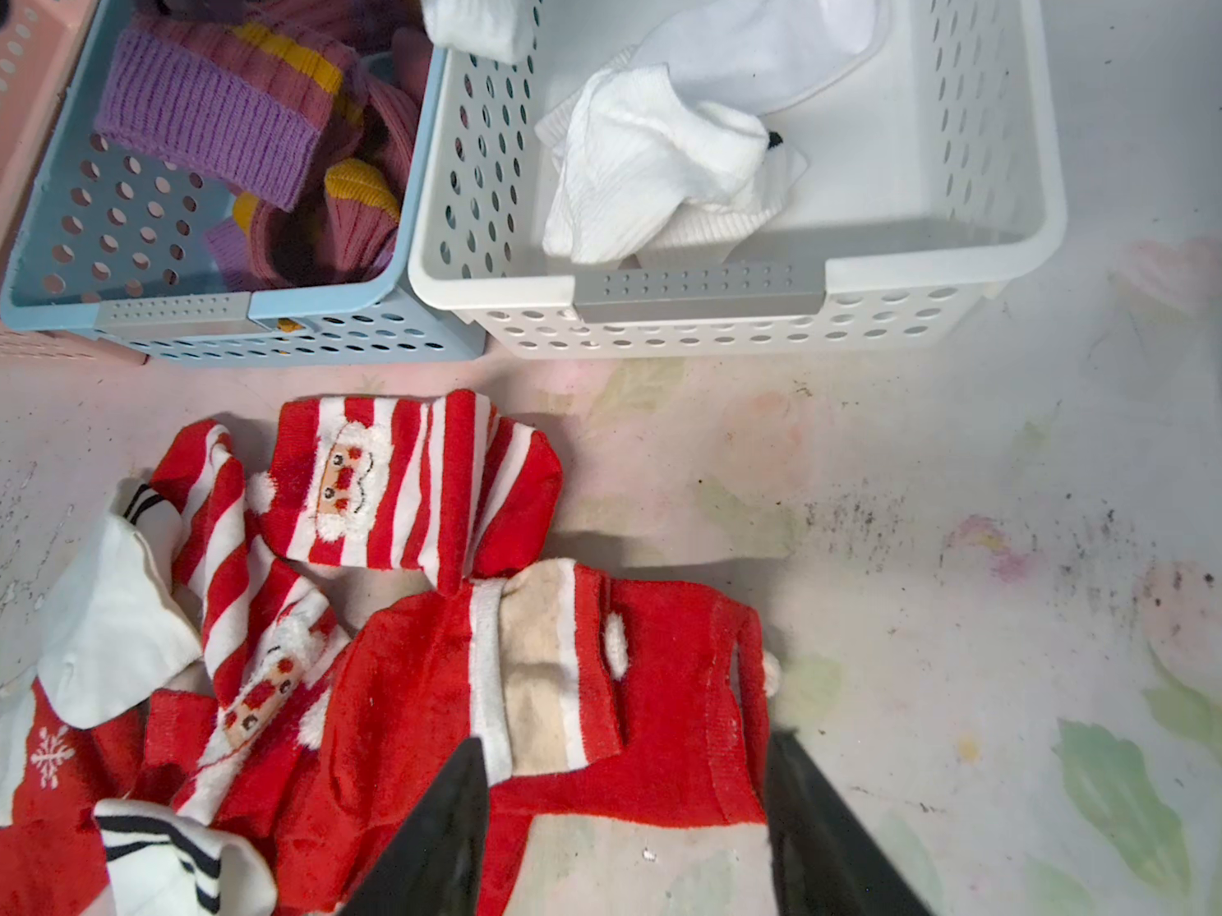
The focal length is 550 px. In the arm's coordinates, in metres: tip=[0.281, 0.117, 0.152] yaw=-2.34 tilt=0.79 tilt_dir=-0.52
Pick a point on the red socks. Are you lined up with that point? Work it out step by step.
Red socks: at (668, 655)
Spot straight below the gripper: (694, 681)
Gap right in the image: about -0.010 m
Gap up in the image: about 0.009 m
Image right, in the arm's axes = (cos(yaw), sin(yaw)) = (cos(-2.34), sin(-2.34)) = (-0.696, -0.718)
Image up, in the arm's axes = (-sin(yaw), cos(yaw)) = (0.718, -0.696)
Move = gap right * image right + gap up * image up = -0.010 * (-0.696, -0.718) + 0.009 * (0.718, -0.696) = (0.013, 0.001) m
Target = tip + move = (0.281, 0.117) + (0.013, 0.001) = (0.294, 0.118) m
Length of the move = sqrt(0.013^2 + 0.001^2) = 0.013 m
Lined up (within 0.02 m)? 0.013 < 0.02, so yes
